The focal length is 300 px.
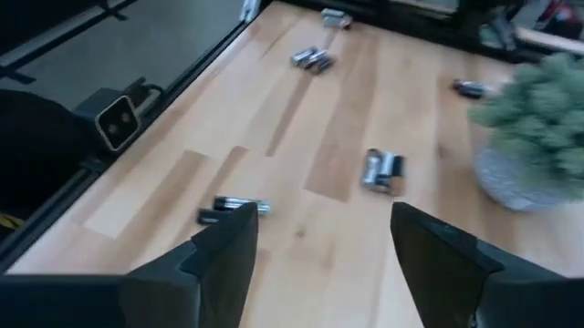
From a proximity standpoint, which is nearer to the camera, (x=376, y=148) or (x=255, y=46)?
(x=376, y=148)

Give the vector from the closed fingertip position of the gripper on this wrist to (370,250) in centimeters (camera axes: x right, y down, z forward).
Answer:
(5.7, 5.7, 15.9)

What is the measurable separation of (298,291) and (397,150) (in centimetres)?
20.4

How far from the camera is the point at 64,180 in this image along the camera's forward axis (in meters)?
0.288

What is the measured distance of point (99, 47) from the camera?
73.11 inches

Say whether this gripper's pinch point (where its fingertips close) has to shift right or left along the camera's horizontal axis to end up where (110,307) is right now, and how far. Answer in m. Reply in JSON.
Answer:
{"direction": "left", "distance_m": 0.033}

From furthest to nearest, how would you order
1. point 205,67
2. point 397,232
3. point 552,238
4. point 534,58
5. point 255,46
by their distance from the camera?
1. point 534,58
2. point 255,46
3. point 205,67
4. point 552,238
5. point 397,232

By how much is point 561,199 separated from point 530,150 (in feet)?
0.209

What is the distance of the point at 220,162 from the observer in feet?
1.018

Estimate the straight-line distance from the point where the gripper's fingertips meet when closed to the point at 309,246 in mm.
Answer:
163

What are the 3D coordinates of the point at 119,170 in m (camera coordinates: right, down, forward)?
(-0.174, 0.004, 0.290)

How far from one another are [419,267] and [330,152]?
0.842 feet

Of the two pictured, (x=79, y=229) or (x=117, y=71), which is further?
(x=117, y=71)

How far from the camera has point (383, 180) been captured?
0.305 metres

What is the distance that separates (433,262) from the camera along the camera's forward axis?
78mm

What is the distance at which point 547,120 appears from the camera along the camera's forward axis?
240 mm

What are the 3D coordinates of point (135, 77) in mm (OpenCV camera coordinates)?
(-932, -517, 1709)

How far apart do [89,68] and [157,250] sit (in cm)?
193.2

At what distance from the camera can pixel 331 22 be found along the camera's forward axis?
0.533 m

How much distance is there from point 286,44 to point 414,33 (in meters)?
0.246

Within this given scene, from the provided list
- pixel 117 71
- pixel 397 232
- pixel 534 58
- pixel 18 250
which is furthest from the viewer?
pixel 117 71

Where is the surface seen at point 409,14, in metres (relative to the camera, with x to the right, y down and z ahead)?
(0.215, -0.290, 0.557)

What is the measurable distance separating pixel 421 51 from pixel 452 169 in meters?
0.273

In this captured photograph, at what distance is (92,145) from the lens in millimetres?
279

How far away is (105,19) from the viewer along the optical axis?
2077mm

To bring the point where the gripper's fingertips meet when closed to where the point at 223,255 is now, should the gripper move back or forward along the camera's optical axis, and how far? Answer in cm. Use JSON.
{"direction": "back", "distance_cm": 4.0}

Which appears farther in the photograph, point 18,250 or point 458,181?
point 458,181
